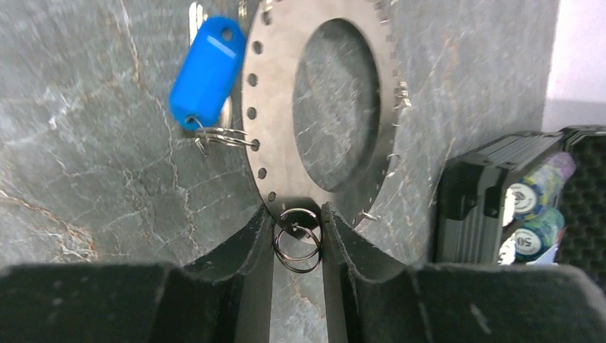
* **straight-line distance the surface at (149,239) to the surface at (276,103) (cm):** 7.8
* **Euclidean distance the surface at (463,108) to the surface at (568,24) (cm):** 30.4
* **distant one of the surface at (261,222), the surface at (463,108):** surface at (463,108)
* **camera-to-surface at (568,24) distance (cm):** 43.2
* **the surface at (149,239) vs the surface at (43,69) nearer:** surface at (43,69)
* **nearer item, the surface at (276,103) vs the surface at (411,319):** surface at (411,319)
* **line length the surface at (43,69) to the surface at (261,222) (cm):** 8.6
